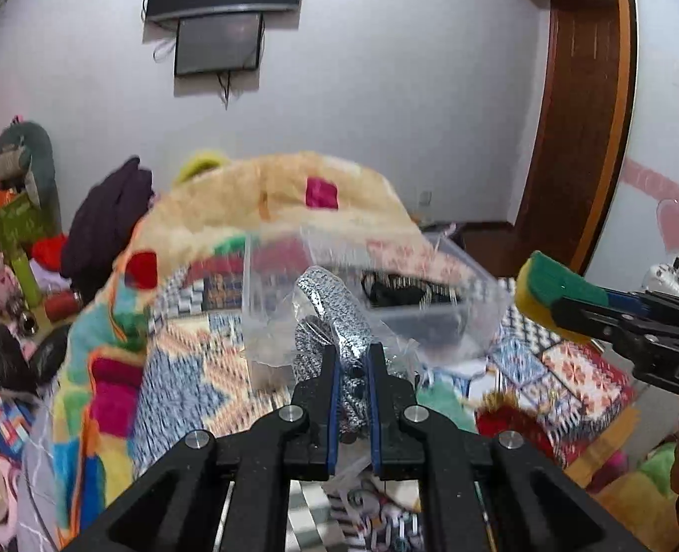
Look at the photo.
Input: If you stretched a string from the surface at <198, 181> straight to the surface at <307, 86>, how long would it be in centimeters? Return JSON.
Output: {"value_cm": 91}
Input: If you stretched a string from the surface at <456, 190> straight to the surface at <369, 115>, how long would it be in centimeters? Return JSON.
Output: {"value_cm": 82}
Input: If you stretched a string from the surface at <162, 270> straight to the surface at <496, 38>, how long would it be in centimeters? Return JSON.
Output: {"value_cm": 220}
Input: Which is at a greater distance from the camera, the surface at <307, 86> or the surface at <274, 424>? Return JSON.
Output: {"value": "surface at <307, 86>"}
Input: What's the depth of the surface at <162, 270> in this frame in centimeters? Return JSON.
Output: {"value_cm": 56}
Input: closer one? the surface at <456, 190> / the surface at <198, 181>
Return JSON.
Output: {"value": "surface at <198, 181>"}
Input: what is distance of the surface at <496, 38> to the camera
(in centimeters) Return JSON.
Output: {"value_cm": 134}
